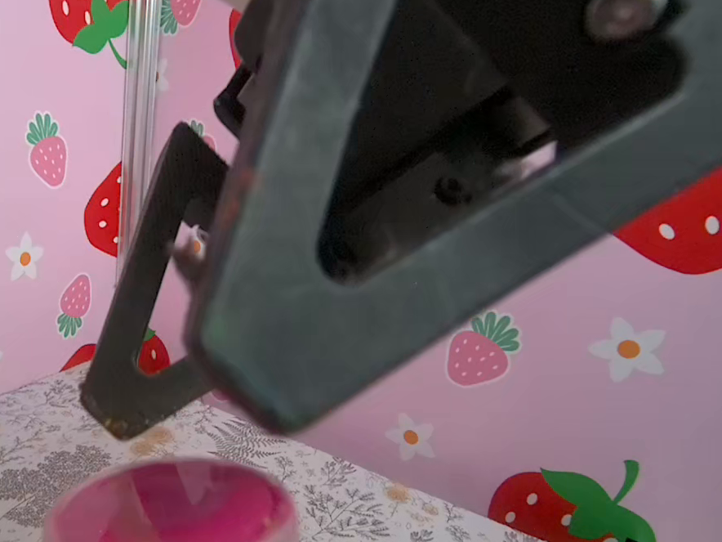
The camera sees the point at <710, 512> at a depth of 69.4 centimetres.
The depth of the point at <688, 464> is 69.1 centimetres.
The actual distance between the point at <710, 512> and the point at <374, 538> is close to 34.9 centimetres.
